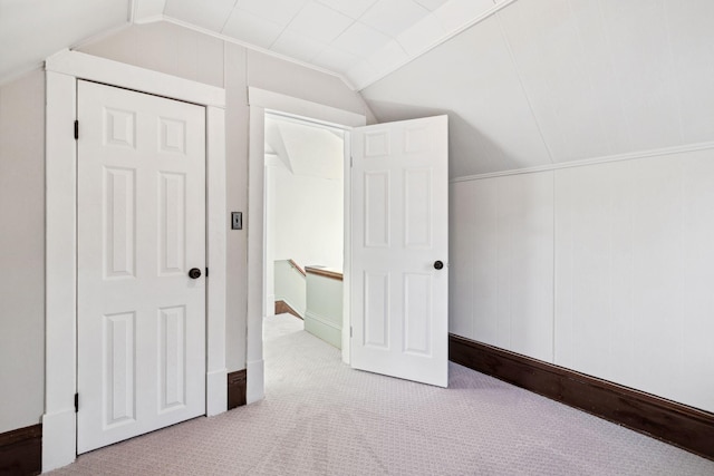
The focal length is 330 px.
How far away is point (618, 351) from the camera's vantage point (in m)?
2.02

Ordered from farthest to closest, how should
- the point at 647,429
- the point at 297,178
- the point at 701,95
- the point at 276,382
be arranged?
1. the point at 297,178
2. the point at 276,382
3. the point at 647,429
4. the point at 701,95

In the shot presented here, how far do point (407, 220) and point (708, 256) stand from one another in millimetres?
1669

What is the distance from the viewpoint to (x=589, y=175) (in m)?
2.13

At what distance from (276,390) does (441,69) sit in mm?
2514

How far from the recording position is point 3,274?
1.51m

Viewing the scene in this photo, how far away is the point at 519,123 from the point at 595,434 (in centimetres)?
192

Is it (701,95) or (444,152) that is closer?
(701,95)

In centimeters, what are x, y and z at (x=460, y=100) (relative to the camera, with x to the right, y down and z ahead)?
(73, -97, 234)

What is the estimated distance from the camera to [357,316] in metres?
2.76

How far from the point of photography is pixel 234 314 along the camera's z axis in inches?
85.3

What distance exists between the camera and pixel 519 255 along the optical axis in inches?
99.3

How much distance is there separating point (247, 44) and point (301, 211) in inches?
121

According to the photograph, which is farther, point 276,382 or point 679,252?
point 276,382

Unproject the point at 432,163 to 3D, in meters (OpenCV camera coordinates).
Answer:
(0.56, -0.56, 2.46)

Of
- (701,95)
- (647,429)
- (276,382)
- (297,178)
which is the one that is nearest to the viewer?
(701,95)

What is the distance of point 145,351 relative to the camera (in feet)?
6.09

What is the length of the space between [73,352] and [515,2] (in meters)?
2.84

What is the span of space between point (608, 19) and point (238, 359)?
274 cm

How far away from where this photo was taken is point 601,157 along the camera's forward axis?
6.73ft

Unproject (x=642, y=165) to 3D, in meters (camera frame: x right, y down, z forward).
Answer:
(1.65, -0.42, 1.91)

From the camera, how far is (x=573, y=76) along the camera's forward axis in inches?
70.9

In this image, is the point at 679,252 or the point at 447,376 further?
the point at 447,376
